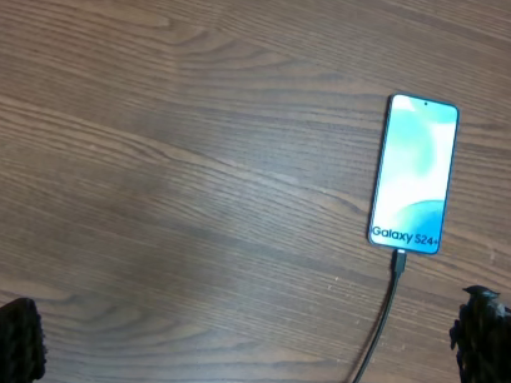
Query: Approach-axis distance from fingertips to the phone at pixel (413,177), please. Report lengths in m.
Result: 0.301 m.
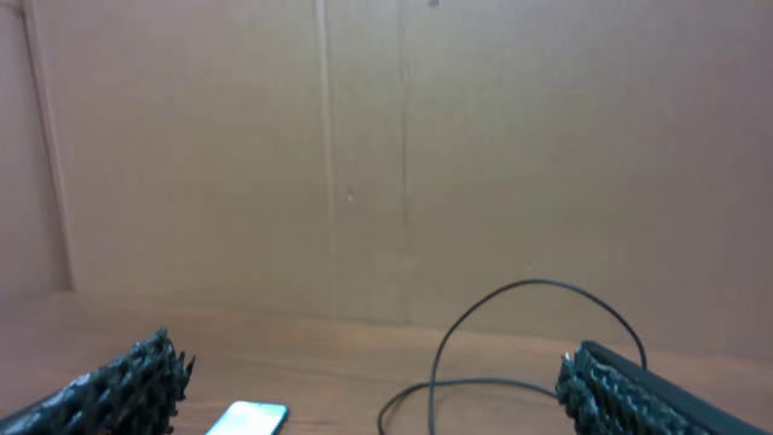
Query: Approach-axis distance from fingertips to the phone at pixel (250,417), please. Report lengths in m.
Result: 0.242 m.
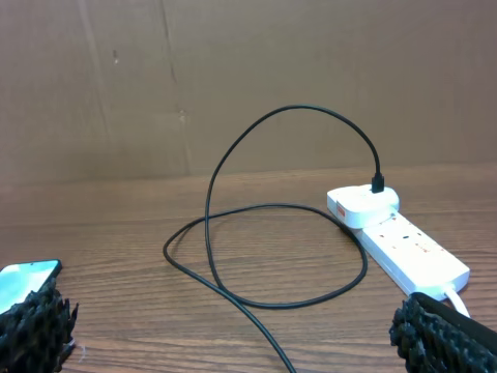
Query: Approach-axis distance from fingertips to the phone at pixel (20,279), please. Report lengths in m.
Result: 0.242 m.
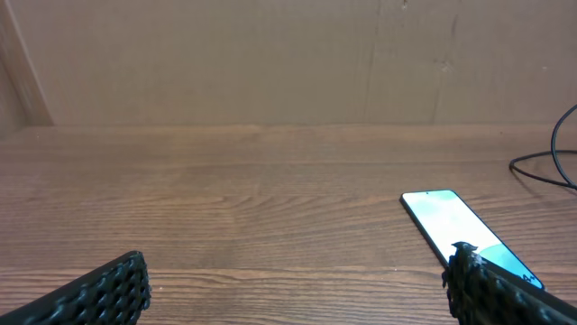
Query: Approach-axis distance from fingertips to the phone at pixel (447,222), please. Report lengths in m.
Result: 0.206 m.
